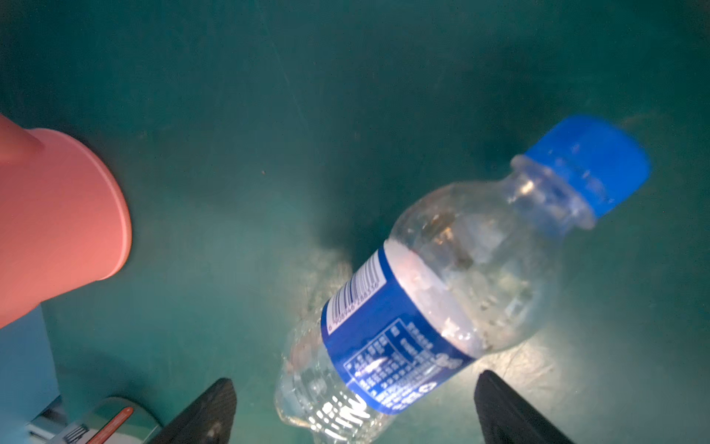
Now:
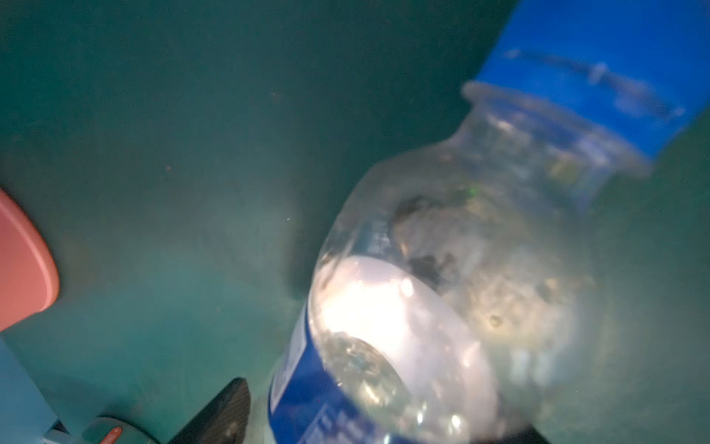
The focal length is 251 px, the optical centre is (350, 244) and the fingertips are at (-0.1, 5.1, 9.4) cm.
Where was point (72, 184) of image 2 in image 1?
[174, 175]
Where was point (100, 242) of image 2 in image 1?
[179, 224]
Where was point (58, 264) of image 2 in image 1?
[133, 239]
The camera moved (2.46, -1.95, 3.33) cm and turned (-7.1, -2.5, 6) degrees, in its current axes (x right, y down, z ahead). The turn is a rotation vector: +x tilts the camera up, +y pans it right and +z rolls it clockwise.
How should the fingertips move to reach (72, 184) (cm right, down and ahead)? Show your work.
Match in image 1: (174, 175)
Lens distortion: small
Corrected for the turn = (174, 175) rotated by (7.1, 2.5, -6) degrees = (176, 162)
Shift in x = 176 − 72 = 104 px
Pixels from centre = 176 − 350 = -174 px
Depth = (focal length × move right − pixels from centre × move ahead) / shift = (251 × 2.46 − (-174) × 3.33) / 104 = (617.46 − (-579.42)) / 104 = 1196.88 / 104 = 11.5 cm
Right of the camera ≈ -12.8 cm
Down from the camera ≈ -2.6 cm
From the fingertips = (right, down, depth) − fingertips = (-12.8, -2.6, 11.5) − (-0.1, 5.1, 9.4) = (-12.7, -7.7, 2.1) cm
Would closing now pinch that exact spot? no
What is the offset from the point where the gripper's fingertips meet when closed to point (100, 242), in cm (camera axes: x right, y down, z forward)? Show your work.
Match in image 1: (179, 224)
Lens distortion: small
Corrected for the turn = (179, 224) rotated by (7.1, 2.5, -6) degrees = (190, 211)
Shift in x = 190 − 100 = 90 px
Pixels from centre = 190 − 350 = -160 px
Depth = (focal length × move right − pixels from centre × move ahead) / shift = (251 × 2.46 − (-160) × 3.33) / 90 = (617.46 − (-532.8)) / 90 = 1150.26 / 90 = 12.8 cm
Right of the camera = (x − centre x) × depth / focal length = (100 − 350) × 12.8 / 251 = -12.7 cm
Down from the camera = (y − centre y) × depth / focal length = (242 − 244) × 12.8 / 251 = -0.1 cm
From the fingertips = (right, down, depth) − fingertips = (-12.7, -0.1, 12.8) − (-0.1, 5.1, 9.4) = (-12.6, -5.2, 3.4) cm
Would closing now pinch that exact spot? no
